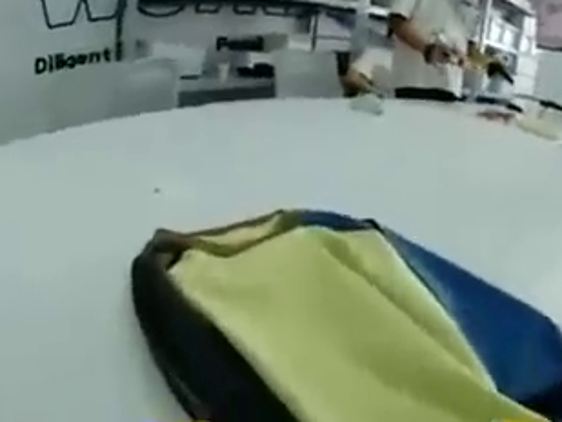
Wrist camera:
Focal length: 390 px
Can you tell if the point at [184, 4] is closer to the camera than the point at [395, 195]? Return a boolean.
false
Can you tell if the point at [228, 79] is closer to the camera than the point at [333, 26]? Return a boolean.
true
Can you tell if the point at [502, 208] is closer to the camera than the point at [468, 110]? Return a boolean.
true
